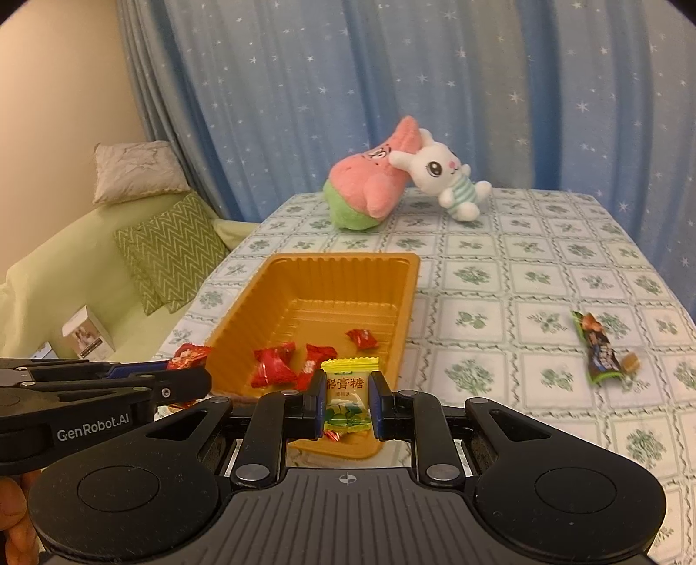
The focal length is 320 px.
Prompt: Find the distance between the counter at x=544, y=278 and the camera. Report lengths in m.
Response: 0.410 metres

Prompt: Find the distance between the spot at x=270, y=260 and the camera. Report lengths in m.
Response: 0.458 metres

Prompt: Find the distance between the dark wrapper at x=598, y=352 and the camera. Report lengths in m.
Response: 0.279 metres

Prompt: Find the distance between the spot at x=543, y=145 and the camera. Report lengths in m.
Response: 0.642 metres

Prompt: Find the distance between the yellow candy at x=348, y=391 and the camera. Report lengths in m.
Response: 0.133 metres

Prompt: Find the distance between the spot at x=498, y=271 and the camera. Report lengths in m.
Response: 0.441 metres

